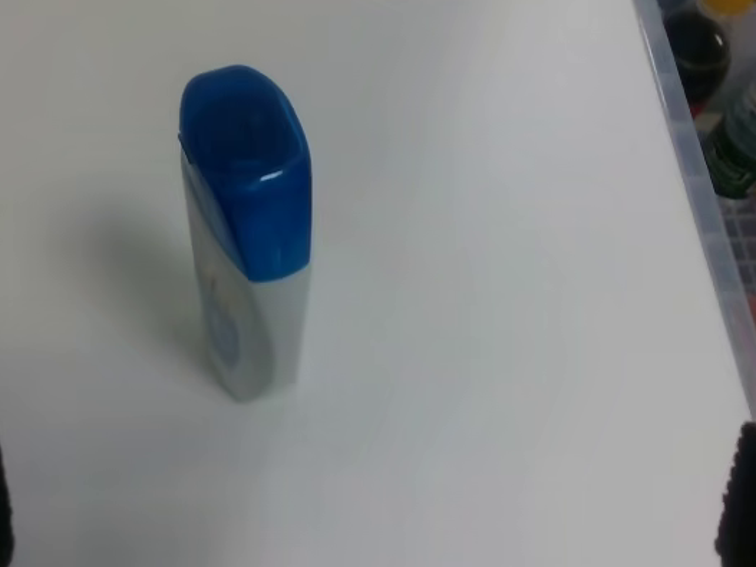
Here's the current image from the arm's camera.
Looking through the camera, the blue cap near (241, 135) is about 24.3 cm away.
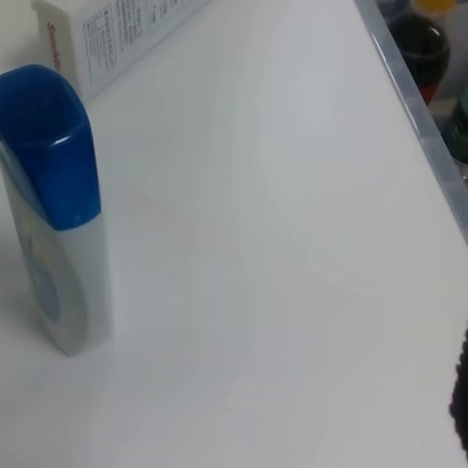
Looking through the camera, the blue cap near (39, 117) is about 27.2 cm away.
